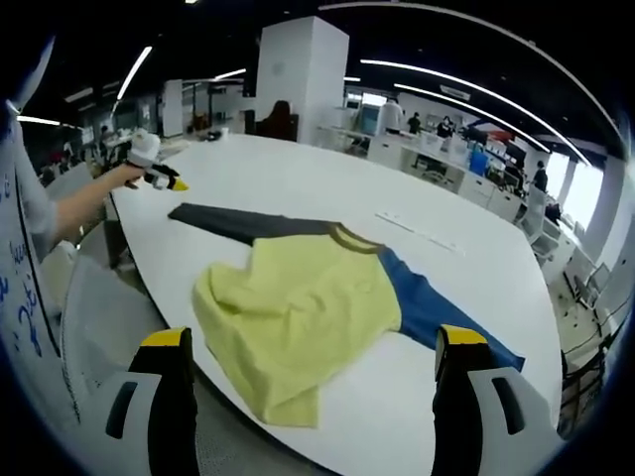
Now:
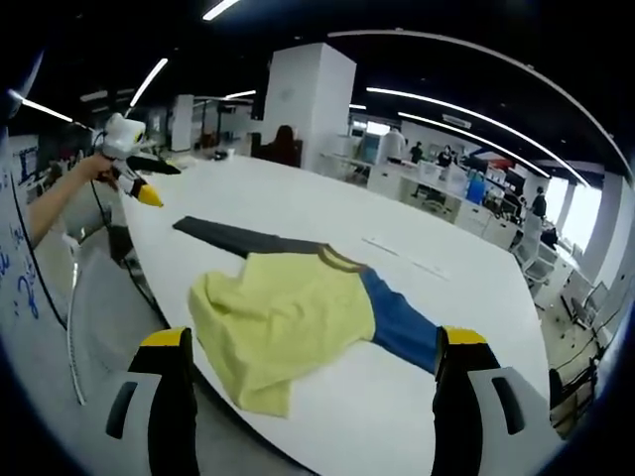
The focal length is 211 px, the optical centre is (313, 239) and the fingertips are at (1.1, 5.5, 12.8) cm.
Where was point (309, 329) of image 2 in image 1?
[331, 324]
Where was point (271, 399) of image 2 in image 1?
[298, 409]
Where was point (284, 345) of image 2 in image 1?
[305, 346]
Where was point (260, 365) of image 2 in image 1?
[282, 373]
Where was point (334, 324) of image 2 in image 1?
[358, 316]
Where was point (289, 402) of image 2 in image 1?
[318, 410]
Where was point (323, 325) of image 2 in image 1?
[347, 318]
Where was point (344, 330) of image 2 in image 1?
[369, 322]
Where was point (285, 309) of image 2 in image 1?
[302, 303]
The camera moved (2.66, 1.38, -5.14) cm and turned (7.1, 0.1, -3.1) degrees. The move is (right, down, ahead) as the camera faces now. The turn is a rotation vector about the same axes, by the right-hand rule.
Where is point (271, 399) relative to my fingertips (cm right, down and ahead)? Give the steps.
In image 1: (298, 409)
Lens distortion: too large to triangulate
Depth by eye ≈ 21.7 cm
Right of the camera ≈ -5.7 cm
Down from the camera ≈ 21.4 cm
Offset = (right, down, depth) - fingertips = (-5.7, 21.4, 21.7) - (1.1, 5.5, 12.8) = (-6.8, 15.9, 8.9) cm
Between the fingers? no
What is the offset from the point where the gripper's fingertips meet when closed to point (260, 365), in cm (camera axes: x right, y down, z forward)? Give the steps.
In image 1: (282, 373)
Lens distortion: large, but it mostly cancels out here
Without the rotation = (282, 373) rotated by (-7.1, -0.1, 3.1) degrees = (270, 411)
Disparity in y = 411 - 365 = 46 px
Pixels from centre = 411 - 239 = 172 px
Depth = (focal length × move down - pixels from centre × move ahead) / disparity = (211 × 1.38 - 172 × (-5.14)) / 46 = (291.18 - (-884.08)) / 46 = 1175.26 / 46 = 25.5 cm
Right of the camera ≈ -7.6 cm
Down from the camera ≈ 18.1 cm
Offset = (right, down, depth) - fingertips = (-7.6, 18.1, 25.5) - (1.1, 5.5, 12.8) = (-8.7, 12.6, 12.7) cm
Between the fingers? no
